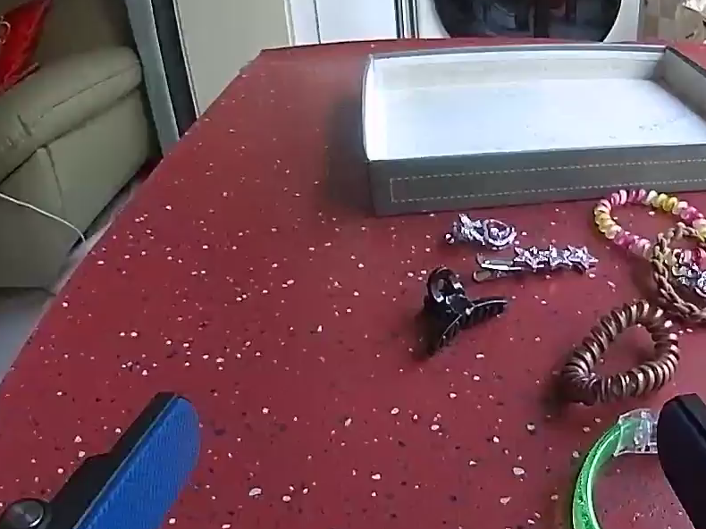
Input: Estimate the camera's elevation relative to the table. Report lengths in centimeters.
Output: 17.6cm
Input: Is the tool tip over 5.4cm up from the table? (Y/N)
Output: Y
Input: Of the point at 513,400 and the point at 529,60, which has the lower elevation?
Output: the point at 513,400
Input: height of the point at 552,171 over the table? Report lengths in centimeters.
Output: 2.4cm
